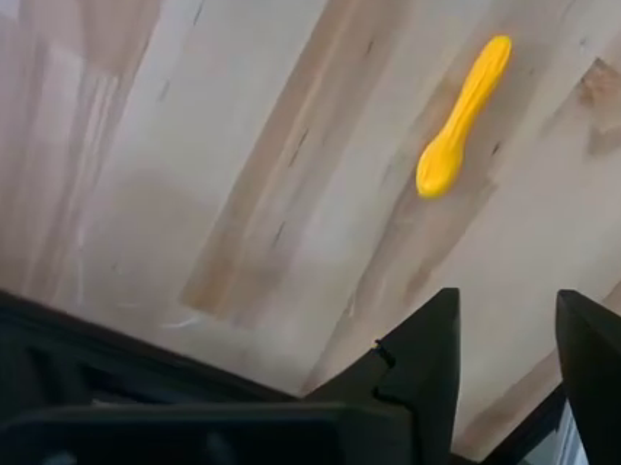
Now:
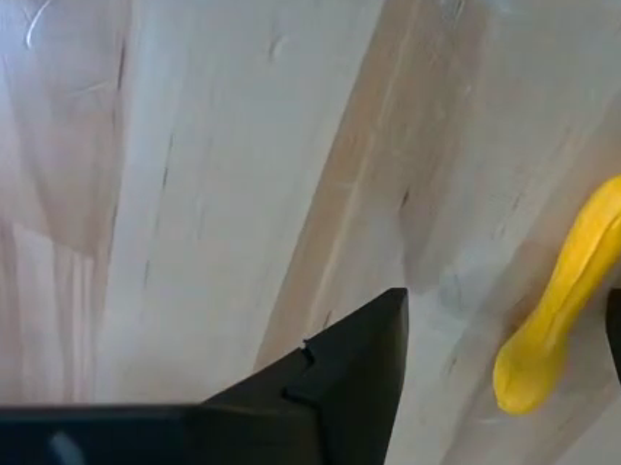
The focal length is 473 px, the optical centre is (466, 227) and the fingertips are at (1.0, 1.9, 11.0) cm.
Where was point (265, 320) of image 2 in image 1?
[254, 139]
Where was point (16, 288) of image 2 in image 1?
[39, 98]
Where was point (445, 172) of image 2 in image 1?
[397, 30]
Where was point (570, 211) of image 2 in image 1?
[470, 60]
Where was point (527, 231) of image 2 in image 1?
[443, 73]
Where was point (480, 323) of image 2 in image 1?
[409, 141]
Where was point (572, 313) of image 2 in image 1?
[465, 124]
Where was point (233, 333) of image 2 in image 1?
[225, 150]
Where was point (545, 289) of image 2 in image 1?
[451, 113]
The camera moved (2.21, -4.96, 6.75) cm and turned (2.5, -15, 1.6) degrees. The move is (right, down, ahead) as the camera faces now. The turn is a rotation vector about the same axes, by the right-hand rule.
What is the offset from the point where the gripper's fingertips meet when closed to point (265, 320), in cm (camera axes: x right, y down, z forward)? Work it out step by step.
Same point in image 1: (254, 139)
Lens distortion: small
With the camera's turn undone = (254, 139) rotated by (-2.5, 15, -1.6) degrees = (389, 170)
Shift in y = 170 - 320 = -150 px
Pixels from centre = 170 - 227 = -57 px
Depth = (focal length * move down - pixels from centre * move ahead) / shift = (473 * (-4.96) - (-57) * 6.75) / (-150) = (-2346.08 - (-384.75)) / (-150) = -1961.33 / (-150) = 13.1 cm
Right of the camera = (x - centre x) * depth / focal length = (265 - 466) * 13.1 / 473 = -5.6 cm
Down from the camera = (y - centre y) * depth / focal length = (320 - 227) * 13.1 / 473 = 2.6 cm
From the fingertips = (right, down, depth) - fingertips = (-5.6, 2.6, 13.1) - (1.0, 1.9, 11.0) = (-6.6, 0.7, 2.1) cm
Is that point where the fingertips would close? no
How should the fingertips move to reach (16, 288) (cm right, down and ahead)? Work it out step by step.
Same point in image 1: (39, 98)
Lens distortion: small
With the camera's turn undone = (39, 98) rotated by (-2.5, 15, -1.6) degrees = (224, 148)
Shift in x = 224 - 16 = 208 px
Pixels from centre = 224 - 466 = -242 px
Depth = (focal length * move right - pixels from centre * move ahead) / shift = (473 * 2.21 - (-242) * 6.75) / 208 = (1045.33 - (-1633.5)) / 208 = 2678.83 / 208 = 12.9 cm
Right of the camera ~ -12.5 cm
Down from the camera ~ 1.7 cm
From the fingertips = (right, down, depth) - fingertips = (-12.5, 1.7, 12.9) - (1.0, 1.9, 11.0) = (-13.5, -0.2, 1.9) cm
Is that point where the fingertips would close? no
